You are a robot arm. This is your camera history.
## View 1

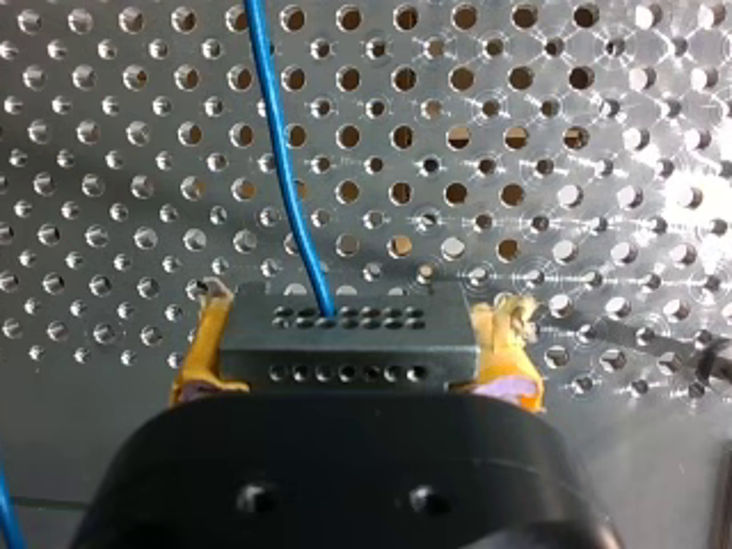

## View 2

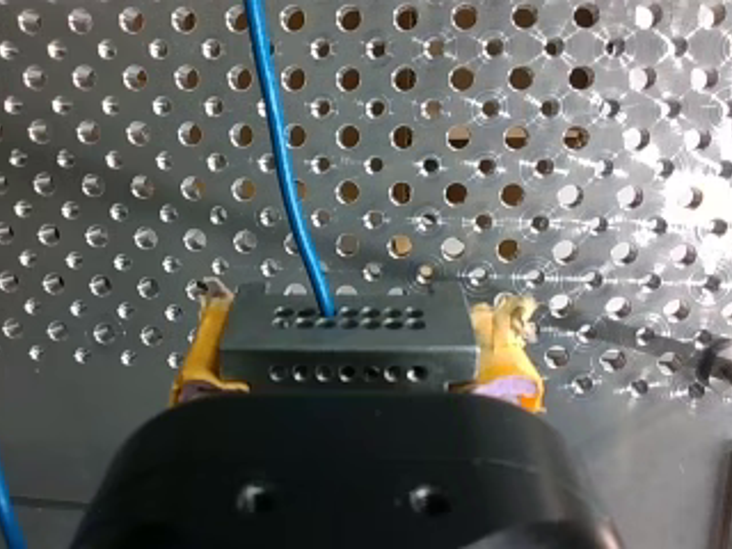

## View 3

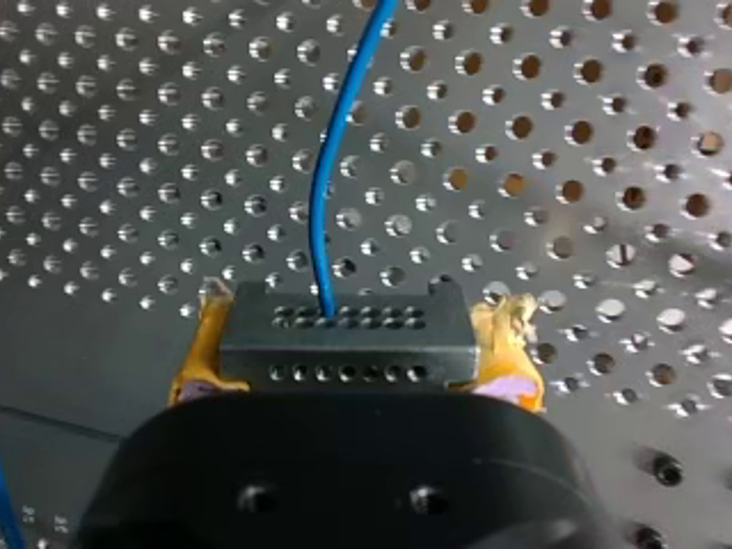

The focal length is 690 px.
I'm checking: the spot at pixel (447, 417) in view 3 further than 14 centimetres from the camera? no
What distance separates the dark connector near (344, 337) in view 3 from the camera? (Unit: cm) 11.4 centimetres
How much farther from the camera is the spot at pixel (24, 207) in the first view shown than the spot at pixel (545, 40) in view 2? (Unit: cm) 3.8 centimetres
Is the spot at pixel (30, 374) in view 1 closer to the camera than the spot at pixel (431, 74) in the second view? no
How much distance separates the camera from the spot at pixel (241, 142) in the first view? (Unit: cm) 26.5 centimetres
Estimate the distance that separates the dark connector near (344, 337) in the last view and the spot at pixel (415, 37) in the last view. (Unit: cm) 16.8 centimetres
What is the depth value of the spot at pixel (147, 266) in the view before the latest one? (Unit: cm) 27.4 centimetres
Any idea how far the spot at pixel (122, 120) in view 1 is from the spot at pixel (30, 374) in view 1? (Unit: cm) 11.5 centimetres
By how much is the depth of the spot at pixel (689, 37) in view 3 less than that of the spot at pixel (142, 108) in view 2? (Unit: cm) 3.5 centimetres
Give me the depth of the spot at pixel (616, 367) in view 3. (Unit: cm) 25.2 centimetres
